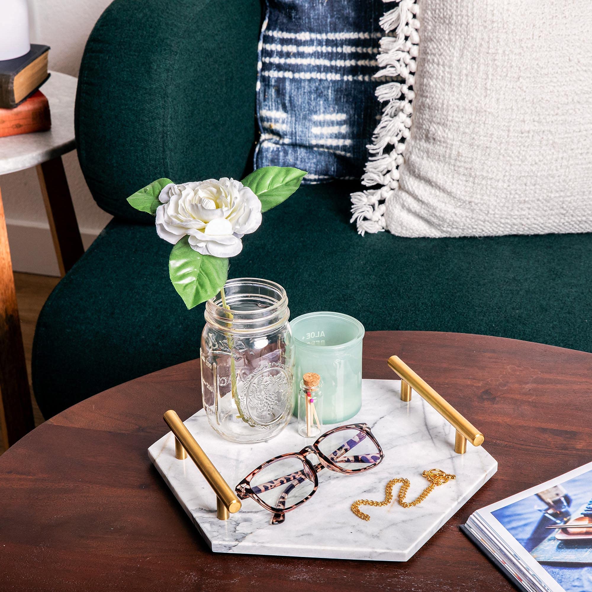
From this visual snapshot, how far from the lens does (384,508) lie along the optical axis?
0.51 m

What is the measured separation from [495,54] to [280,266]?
0.48m

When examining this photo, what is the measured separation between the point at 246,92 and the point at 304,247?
1.15 feet

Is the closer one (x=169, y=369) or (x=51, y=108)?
(x=169, y=369)

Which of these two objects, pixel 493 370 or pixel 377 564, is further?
pixel 493 370

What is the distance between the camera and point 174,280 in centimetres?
49

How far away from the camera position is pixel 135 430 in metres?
0.61

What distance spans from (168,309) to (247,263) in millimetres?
157

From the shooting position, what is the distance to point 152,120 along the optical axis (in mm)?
1002

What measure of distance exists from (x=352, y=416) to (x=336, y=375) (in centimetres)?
5

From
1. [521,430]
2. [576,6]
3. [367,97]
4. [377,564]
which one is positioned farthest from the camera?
[367,97]

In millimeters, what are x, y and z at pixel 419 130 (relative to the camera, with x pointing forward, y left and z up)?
(1080, -210, 281)

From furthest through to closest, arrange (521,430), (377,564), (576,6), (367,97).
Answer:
(367,97) → (576,6) → (521,430) → (377,564)

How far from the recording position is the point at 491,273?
40.1 inches

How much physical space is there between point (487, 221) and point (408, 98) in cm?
25

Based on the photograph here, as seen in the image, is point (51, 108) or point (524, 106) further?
point (51, 108)

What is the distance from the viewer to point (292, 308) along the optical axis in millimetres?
943

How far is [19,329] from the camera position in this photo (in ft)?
3.59

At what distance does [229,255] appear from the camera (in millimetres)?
494

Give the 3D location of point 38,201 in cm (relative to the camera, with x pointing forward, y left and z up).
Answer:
(190, 77, 28)

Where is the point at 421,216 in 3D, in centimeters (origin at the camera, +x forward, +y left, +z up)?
(110, -22, 14)

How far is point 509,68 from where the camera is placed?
3.30 ft

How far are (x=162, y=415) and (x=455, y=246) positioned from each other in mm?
641
